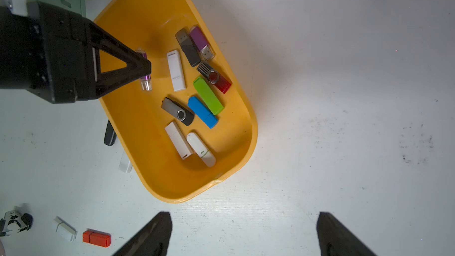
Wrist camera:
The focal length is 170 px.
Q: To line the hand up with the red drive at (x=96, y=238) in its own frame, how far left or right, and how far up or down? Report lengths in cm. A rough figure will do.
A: left by 25 cm, then down by 21 cm
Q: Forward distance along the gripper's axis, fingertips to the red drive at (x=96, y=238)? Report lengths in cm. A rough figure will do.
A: approx. 12 cm
